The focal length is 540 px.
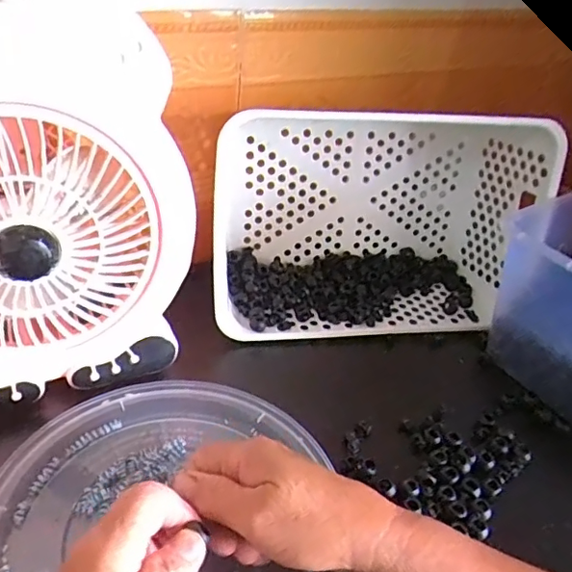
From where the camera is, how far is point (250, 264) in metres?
0.58

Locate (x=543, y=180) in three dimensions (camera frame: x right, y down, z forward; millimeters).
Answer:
(251, -103, 531)

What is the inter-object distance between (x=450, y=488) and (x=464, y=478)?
0.02 meters

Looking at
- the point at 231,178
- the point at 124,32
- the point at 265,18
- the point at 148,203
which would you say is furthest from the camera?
the point at 231,178

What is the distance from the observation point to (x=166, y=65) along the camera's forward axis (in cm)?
37.1

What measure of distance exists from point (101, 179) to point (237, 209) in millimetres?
213

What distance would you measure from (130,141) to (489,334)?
1.263ft

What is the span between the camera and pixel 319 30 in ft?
1.76

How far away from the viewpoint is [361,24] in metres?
0.56

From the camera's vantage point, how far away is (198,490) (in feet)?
1.00

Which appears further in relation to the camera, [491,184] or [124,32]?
[491,184]

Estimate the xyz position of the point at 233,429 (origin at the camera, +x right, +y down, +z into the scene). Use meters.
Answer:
(-0.042, 0.113, 0.425)

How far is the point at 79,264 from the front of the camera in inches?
15.51

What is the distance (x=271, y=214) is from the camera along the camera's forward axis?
1.909ft

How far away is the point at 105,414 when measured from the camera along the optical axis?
0.42 meters

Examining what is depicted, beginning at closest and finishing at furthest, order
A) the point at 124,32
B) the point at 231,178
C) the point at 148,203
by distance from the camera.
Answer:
1. the point at 124,32
2. the point at 148,203
3. the point at 231,178

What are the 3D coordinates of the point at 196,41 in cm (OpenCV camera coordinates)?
(-8.0, -21.9, 48.8)

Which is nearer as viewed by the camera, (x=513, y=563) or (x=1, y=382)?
(x=513, y=563)

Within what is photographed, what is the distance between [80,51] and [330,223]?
32.5cm

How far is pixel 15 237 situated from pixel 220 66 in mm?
264

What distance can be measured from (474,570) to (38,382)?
0.33 metres

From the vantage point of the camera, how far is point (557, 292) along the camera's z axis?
0.46 metres
